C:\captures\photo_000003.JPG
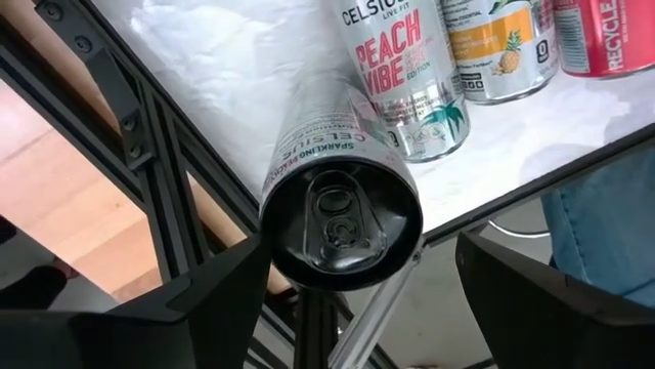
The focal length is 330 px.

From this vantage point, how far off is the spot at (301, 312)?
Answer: 0.317 metres
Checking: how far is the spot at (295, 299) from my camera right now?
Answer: 0.365 metres
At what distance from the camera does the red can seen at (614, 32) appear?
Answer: 0.181 metres
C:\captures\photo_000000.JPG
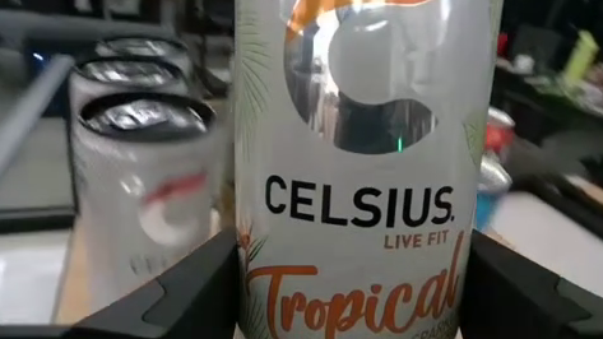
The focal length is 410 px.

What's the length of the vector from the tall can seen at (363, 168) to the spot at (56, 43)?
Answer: 3.020 metres
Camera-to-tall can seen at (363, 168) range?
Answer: 0.066 metres
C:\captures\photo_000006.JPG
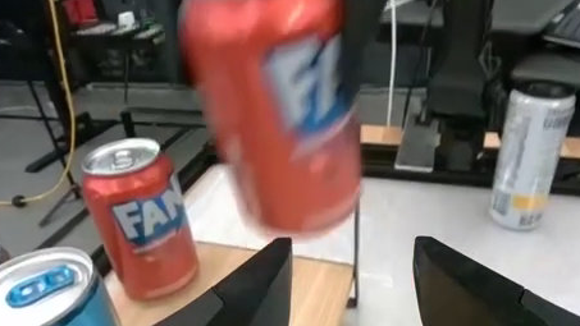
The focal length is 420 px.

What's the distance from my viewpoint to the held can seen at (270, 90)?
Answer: 0.148 metres
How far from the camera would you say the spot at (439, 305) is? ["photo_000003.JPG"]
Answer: 1.316 metres
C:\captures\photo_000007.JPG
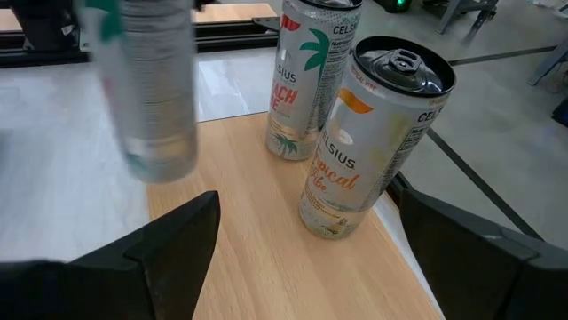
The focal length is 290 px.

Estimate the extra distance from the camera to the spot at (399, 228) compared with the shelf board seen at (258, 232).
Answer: 0.067 metres
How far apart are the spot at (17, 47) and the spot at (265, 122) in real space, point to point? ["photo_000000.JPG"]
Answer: 3.195 metres
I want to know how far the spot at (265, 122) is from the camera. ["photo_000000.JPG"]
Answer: 0.069 metres
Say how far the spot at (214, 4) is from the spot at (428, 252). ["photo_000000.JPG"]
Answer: 3.671 metres
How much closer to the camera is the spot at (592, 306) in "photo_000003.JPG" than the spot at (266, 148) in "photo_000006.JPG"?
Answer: 0.098 metres
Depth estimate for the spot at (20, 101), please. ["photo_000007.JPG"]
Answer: 0.362 metres
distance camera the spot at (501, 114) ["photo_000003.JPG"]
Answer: 0.262 metres
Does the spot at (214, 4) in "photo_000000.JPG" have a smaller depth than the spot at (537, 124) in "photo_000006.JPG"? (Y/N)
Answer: N
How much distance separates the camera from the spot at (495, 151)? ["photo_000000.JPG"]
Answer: 0.368 metres
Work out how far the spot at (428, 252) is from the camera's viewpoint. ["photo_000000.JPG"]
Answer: 0.072 metres
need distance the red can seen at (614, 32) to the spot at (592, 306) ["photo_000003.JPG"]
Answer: 0.195 metres
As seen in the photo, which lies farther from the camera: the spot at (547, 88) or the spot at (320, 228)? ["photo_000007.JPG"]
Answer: the spot at (547, 88)
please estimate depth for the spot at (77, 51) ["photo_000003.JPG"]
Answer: 0.202 metres
